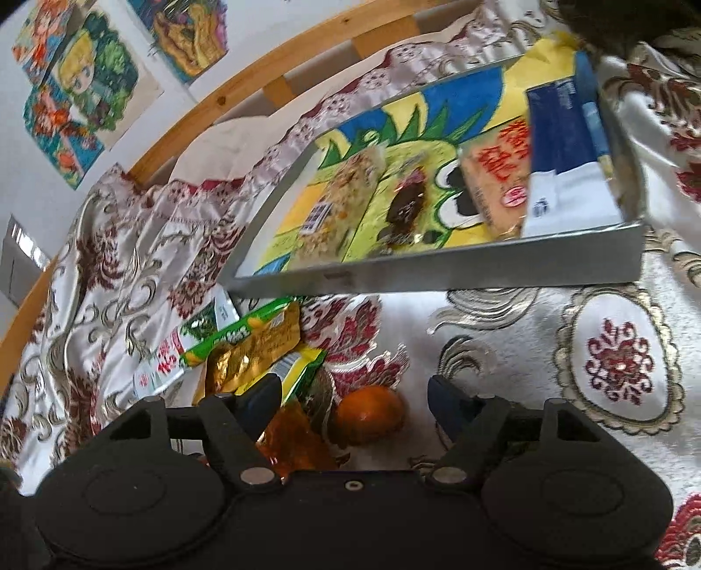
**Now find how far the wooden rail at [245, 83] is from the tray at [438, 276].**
58.7 centimetres

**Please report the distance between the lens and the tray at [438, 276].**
16.7 centimetres

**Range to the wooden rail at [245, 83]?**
50.4 centimetres

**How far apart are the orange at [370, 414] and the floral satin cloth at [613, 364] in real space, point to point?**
12.2 centimetres

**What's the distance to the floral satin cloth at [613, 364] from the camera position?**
11.3 centimetres

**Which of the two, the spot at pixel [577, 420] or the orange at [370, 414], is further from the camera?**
The orange at [370, 414]

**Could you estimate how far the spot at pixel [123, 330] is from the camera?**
36.4 centimetres

